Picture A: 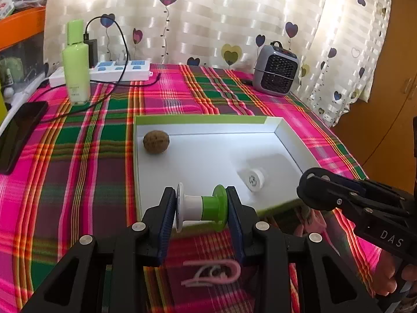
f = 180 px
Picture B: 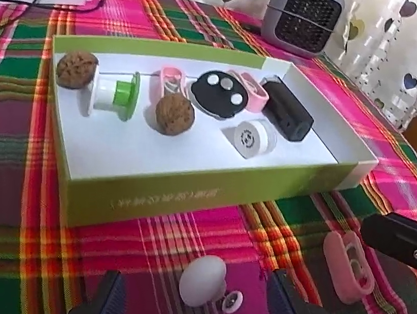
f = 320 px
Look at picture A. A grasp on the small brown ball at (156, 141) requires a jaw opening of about 0.033 m.
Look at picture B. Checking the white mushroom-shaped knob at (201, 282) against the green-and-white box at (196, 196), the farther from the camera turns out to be the green-and-white box.
